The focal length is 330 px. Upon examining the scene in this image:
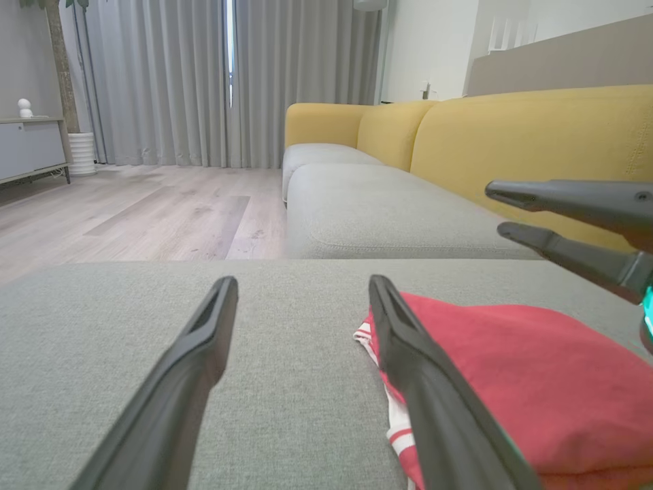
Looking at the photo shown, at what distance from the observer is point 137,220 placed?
5.717 ft

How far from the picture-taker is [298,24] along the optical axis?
3208 millimetres

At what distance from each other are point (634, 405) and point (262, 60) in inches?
145.82

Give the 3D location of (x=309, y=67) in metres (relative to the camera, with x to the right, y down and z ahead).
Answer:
(-0.176, -1.767, 3.349)

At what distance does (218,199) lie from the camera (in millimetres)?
2235

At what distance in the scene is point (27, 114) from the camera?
7.261 ft

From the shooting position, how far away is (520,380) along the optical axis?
0.23 meters

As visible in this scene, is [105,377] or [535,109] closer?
[105,377]

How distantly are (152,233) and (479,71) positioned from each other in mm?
1777

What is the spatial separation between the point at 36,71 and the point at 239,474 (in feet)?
11.71

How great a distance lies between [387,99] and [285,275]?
3.03 meters

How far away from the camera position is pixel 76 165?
2630 millimetres

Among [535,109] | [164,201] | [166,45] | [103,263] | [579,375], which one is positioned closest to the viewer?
[579,375]

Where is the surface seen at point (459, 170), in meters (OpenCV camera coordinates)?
(0.471, -0.265, 1.229)

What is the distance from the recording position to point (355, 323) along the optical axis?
31.7 centimetres

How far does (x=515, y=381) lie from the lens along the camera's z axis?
0.23 metres

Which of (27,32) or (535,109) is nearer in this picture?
(535,109)

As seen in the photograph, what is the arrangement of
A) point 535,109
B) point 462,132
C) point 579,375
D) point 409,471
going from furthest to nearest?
point 462,132 > point 535,109 > point 579,375 > point 409,471

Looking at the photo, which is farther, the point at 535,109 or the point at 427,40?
the point at 427,40

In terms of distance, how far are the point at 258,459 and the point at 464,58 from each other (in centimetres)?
206.9

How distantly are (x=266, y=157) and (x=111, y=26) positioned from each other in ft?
6.15

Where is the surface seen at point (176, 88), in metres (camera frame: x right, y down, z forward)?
(-1.498, -1.564, 3.250)

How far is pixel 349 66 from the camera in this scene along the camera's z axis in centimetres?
339.8
